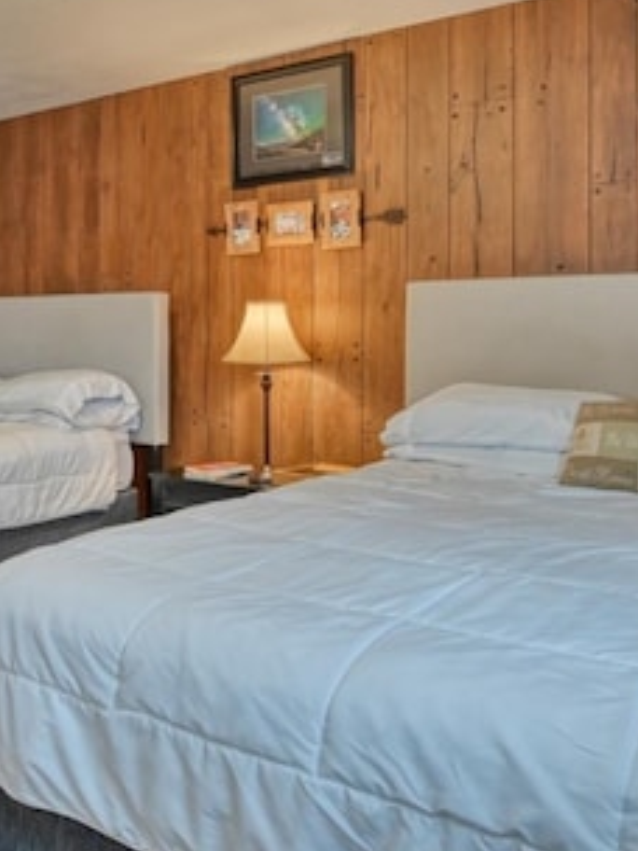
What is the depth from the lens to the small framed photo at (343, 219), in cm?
356.1
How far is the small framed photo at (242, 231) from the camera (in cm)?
384.4
